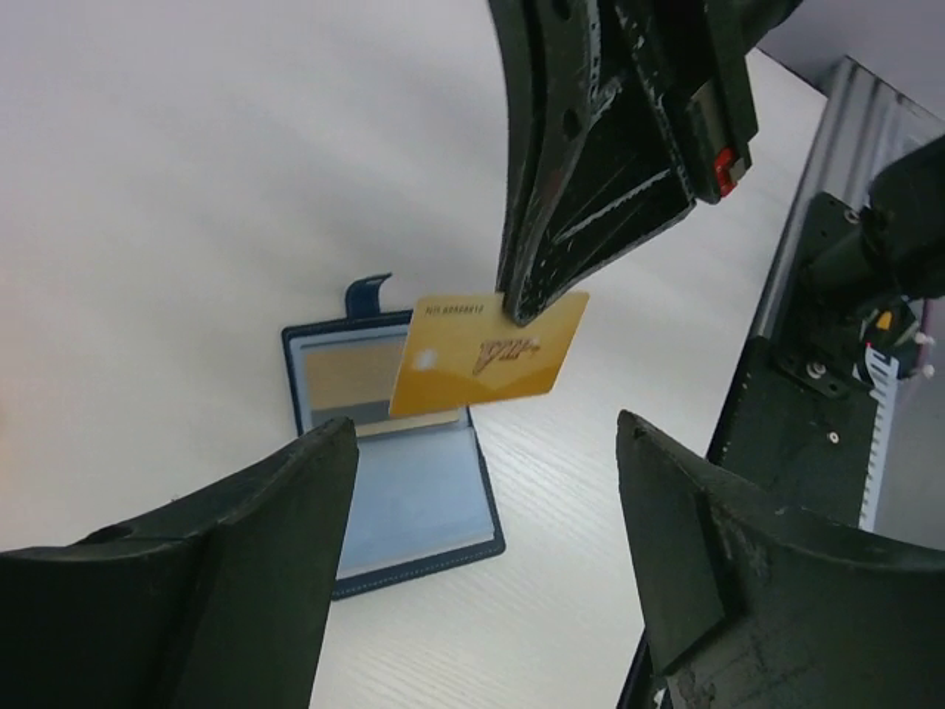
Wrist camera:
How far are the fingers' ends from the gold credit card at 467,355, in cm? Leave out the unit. 8.0
